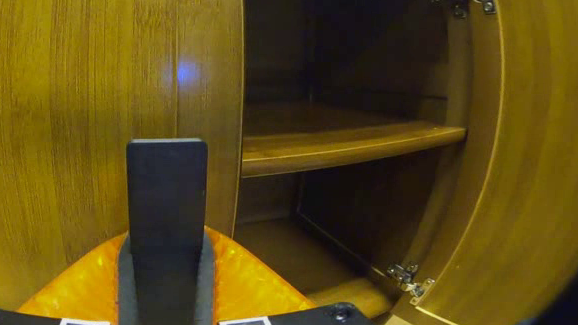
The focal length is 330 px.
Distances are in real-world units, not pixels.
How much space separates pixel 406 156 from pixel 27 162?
0.40 meters

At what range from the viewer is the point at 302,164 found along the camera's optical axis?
0.754 ft

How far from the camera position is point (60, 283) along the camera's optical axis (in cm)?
8.6

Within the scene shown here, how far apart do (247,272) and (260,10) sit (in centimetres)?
49.0

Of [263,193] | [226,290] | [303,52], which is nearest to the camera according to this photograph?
[226,290]

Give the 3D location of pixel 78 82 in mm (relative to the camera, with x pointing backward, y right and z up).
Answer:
(-122, -98, 41)

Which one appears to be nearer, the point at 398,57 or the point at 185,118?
the point at 185,118

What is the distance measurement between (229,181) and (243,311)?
0.286 ft

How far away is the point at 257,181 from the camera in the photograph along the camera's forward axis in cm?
63.0

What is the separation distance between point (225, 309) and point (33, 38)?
0.510ft

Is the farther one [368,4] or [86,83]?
[368,4]

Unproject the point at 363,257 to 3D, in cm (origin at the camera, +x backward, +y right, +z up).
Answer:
(-50.1, 13.3, -17.6)

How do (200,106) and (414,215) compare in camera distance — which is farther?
(414,215)

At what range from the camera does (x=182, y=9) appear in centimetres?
12.9

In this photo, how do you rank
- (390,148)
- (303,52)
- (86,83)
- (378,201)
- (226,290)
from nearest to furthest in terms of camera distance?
(226,290) → (86,83) → (390,148) → (378,201) → (303,52)

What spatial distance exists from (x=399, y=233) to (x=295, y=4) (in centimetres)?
44.6

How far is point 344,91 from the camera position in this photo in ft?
1.62

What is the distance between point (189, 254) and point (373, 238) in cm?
40.5

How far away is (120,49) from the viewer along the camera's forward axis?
125mm

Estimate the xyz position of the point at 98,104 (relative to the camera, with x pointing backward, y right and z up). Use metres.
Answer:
(-0.130, -0.090, 0.030)

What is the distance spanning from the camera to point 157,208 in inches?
4.65

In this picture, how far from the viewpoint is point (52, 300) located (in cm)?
7.6

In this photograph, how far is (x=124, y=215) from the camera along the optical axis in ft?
0.51
